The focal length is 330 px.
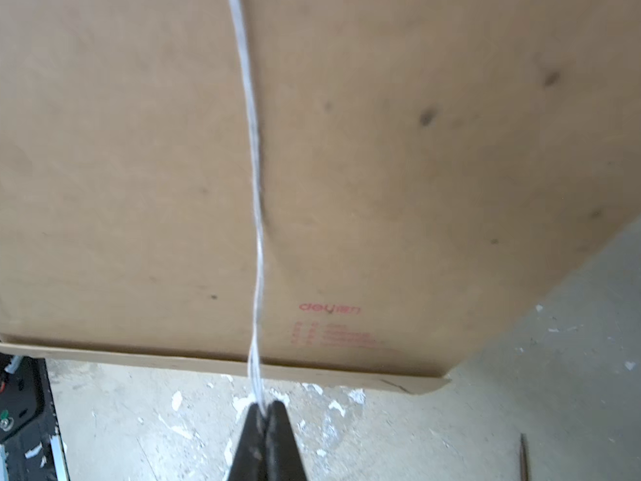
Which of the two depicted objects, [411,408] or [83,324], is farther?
[411,408]

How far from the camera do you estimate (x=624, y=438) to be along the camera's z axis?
311 millimetres

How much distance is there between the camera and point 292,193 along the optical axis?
0.09 metres

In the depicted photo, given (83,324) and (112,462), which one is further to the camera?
(112,462)

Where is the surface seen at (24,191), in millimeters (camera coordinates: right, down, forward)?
(-86, -13, 82)

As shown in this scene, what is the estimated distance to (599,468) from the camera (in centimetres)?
30.1

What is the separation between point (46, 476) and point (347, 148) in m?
0.45

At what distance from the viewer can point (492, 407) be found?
1.070 ft

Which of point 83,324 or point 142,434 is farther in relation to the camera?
point 142,434

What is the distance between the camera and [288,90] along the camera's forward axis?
0.07 meters

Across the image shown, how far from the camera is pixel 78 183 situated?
0.265ft

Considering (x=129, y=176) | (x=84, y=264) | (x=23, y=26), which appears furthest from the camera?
(x=84, y=264)

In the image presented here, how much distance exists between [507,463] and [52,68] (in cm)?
37.9

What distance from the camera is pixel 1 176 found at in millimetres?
76

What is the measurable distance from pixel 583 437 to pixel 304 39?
0.38 metres

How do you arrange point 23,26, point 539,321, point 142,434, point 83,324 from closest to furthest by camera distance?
1. point 23,26
2. point 83,324
3. point 142,434
4. point 539,321

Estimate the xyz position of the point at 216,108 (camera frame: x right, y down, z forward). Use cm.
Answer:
(-2.3, -2.7, 6.9)

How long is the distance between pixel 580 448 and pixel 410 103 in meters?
0.35

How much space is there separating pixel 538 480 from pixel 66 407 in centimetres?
46.7

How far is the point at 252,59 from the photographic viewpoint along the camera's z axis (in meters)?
0.06

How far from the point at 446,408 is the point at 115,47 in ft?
1.17

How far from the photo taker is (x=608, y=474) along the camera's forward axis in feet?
0.98

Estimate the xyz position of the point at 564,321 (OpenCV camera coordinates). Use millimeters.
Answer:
(230, 72, 364)
